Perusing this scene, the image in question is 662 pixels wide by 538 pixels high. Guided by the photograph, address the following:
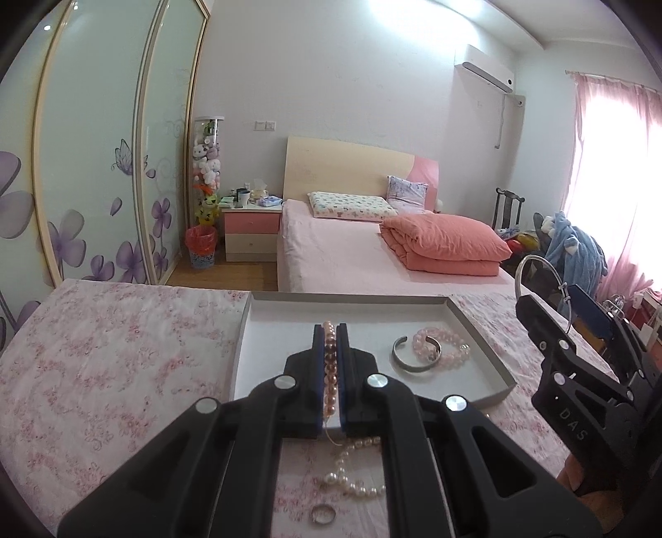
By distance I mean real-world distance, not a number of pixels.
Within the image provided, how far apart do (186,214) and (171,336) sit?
6.773ft

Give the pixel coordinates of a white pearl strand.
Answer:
(353, 476)

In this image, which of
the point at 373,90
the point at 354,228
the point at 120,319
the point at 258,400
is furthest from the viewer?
the point at 373,90

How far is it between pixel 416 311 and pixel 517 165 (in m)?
3.107

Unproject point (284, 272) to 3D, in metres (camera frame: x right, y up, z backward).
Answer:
(-0.244, -0.013, -1.339)

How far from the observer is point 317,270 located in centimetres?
114.9

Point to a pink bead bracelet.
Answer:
[442,345]

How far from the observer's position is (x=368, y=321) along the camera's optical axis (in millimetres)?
369

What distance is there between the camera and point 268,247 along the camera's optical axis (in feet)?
6.423

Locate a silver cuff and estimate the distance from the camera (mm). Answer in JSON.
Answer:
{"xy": [406, 366], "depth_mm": 284}

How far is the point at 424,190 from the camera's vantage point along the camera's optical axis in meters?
2.193

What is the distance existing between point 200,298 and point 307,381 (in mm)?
346

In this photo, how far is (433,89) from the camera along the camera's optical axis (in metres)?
1.882

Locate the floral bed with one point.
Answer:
(103, 351)

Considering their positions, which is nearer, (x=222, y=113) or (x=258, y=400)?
(x=258, y=400)

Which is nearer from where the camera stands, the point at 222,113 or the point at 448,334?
the point at 448,334

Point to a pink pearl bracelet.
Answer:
(329, 364)

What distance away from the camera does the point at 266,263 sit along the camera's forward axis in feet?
6.610

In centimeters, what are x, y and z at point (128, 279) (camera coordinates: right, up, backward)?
(-112.1, -5.0, -108.4)

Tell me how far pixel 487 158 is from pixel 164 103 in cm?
315.3

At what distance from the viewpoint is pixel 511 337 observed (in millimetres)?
364

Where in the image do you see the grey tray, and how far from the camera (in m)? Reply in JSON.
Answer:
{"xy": [471, 337], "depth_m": 0.330}

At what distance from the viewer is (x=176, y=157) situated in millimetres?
1577
